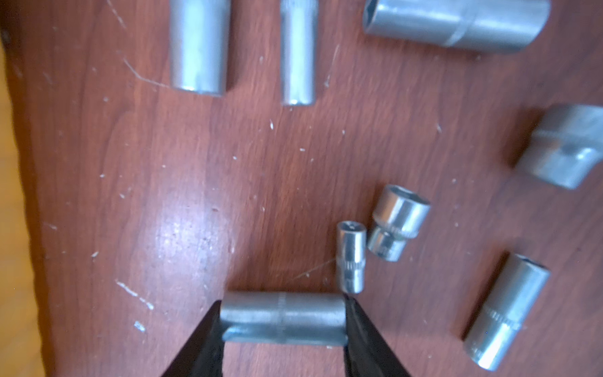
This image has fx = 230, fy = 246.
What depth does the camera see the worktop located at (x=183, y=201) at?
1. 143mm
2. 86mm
2

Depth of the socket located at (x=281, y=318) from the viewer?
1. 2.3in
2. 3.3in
2

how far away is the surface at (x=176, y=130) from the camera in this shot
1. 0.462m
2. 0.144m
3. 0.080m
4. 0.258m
3

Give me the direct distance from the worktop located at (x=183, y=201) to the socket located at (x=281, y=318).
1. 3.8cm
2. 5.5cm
2

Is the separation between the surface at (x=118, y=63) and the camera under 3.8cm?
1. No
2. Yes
1

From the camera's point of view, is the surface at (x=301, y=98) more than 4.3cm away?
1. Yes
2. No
1

